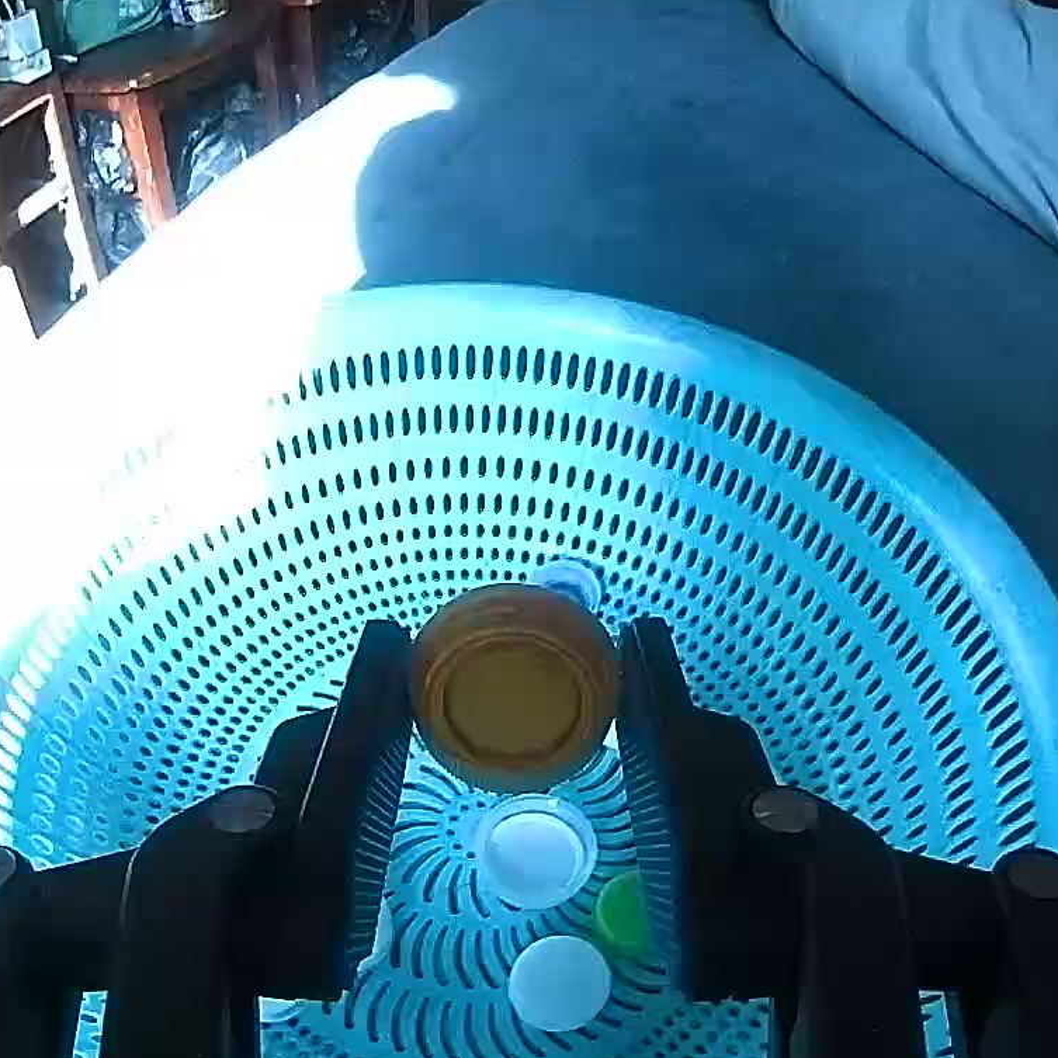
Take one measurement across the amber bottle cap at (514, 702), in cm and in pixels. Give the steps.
True size ≈ 2.8 cm
Edge pixels: (514, 583), (514, 793)
Apparent size = 793 − 583 = 210 px
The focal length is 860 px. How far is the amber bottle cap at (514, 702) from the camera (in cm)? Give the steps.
Distance = focal length × true size / apparent size = 860 × 2.8 / 210 = 11.5 cm
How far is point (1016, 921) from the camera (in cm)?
5.7
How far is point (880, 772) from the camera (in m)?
0.254
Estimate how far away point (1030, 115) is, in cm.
69.6
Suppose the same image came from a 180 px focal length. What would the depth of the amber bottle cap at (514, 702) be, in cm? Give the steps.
Distance = focal length × true size / apparent size = 180 × 2.8 / 210 = 2.4 cm
